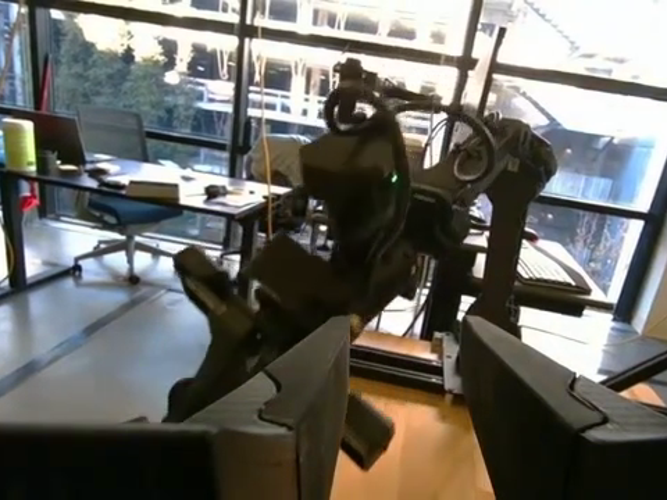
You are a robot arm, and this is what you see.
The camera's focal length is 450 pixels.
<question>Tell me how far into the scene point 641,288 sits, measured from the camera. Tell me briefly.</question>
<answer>Somewhere near 3.06 m.</answer>
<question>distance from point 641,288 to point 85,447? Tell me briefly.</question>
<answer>About 3.77 m apart.</answer>
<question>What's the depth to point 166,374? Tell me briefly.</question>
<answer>2.05 m, roughly.</answer>
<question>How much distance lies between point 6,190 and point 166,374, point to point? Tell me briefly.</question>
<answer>About 1.28 m.</answer>
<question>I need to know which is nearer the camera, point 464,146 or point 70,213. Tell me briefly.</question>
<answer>Point 464,146, it seems.</answer>
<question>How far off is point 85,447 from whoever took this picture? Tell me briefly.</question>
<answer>Roughly 0.04 m from the viewpoint.</answer>
